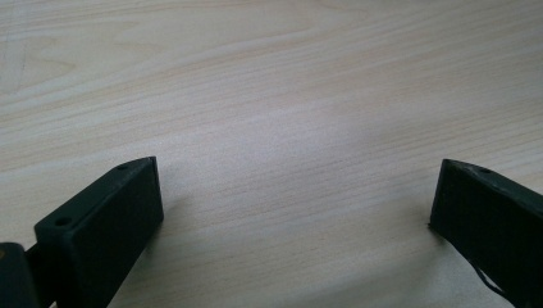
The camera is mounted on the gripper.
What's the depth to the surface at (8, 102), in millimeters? 123
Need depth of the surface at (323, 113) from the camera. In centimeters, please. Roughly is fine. 12
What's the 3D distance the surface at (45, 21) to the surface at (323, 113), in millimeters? 154
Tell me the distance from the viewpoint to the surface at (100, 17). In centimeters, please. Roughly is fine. 15
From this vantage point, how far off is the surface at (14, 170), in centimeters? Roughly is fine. 11
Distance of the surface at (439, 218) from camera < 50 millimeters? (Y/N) N
